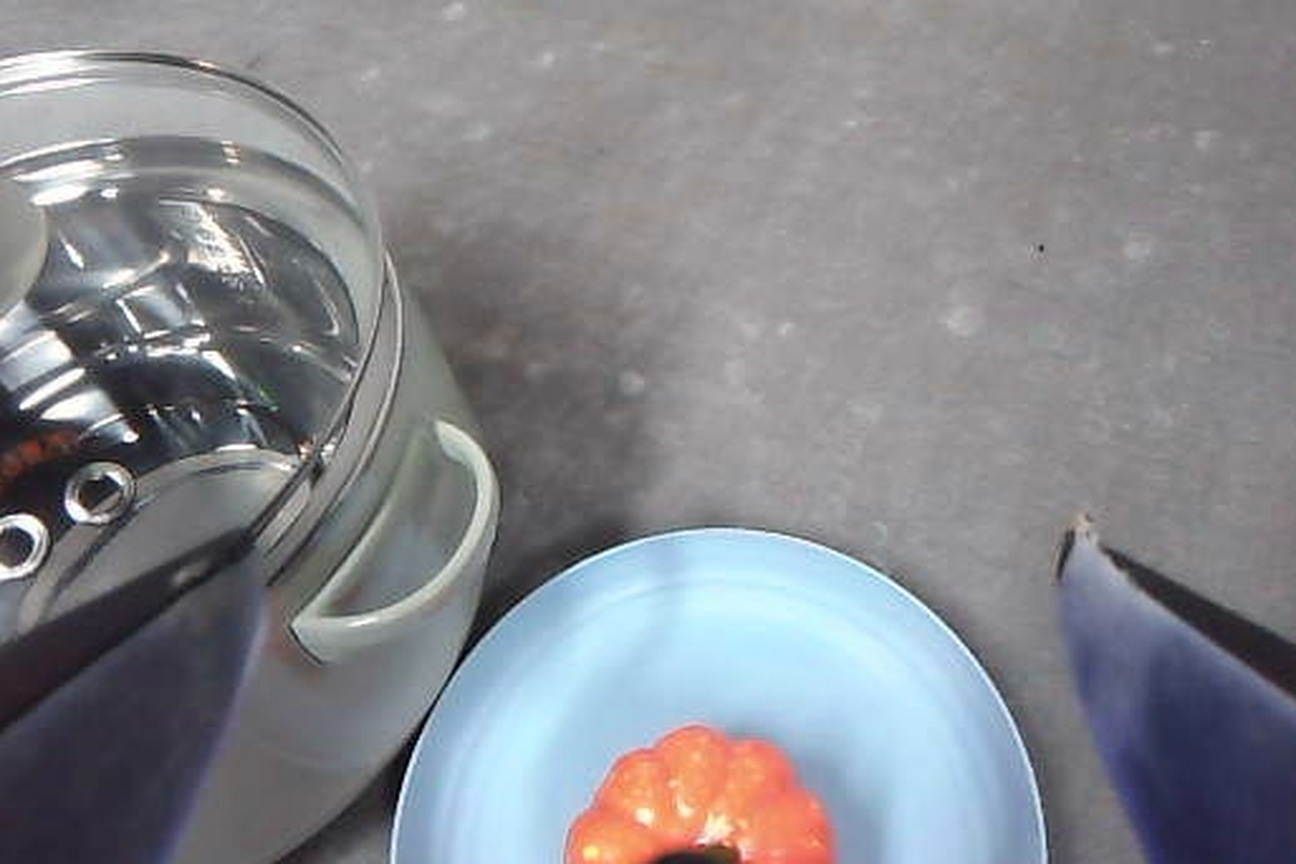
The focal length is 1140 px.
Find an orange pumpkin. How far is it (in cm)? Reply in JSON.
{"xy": [708, 792], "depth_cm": 32.5}
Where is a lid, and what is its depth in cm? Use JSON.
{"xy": [142, 375], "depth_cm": 45.0}
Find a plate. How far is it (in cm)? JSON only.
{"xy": [741, 632], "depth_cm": 41.0}
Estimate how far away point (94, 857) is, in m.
0.096
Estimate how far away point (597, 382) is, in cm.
49.4
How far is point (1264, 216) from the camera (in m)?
0.513
